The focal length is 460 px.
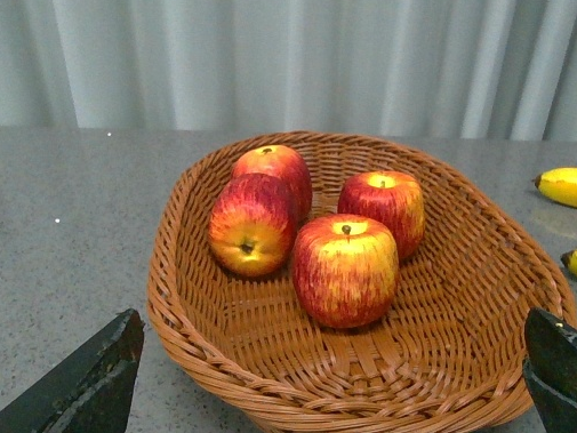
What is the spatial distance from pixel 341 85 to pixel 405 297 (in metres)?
0.429

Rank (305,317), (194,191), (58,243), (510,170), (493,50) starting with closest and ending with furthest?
1. (305,317)
2. (194,191)
3. (58,243)
4. (510,170)
5. (493,50)

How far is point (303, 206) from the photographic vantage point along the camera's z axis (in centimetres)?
38.6

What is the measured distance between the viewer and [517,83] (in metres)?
0.662

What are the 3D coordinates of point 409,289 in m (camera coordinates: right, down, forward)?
(0.088, 0.054, 0.333)

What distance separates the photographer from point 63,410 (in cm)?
6.9

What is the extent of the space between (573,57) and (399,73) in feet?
0.826

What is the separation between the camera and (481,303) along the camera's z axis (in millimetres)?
297

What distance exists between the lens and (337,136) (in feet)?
1.499

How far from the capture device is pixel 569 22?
59.8 centimetres

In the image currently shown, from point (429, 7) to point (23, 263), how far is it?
559mm

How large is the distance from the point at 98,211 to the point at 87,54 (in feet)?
0.962

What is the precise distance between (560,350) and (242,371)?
0.435ft

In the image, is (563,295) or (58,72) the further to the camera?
(58,72)

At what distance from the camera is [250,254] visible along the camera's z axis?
0.322 meters

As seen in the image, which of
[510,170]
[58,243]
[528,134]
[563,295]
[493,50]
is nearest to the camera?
[563,295]

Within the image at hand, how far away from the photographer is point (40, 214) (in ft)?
1.450

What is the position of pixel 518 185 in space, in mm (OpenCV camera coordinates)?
(267, -36, 531)

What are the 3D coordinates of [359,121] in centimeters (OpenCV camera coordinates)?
(10.7, -14.4, 69.4)

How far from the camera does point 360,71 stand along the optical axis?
0.659 metres

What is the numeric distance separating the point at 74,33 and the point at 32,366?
48.7 centimetres

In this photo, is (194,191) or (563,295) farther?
(194,191)

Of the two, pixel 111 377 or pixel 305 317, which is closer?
pixel 111 377
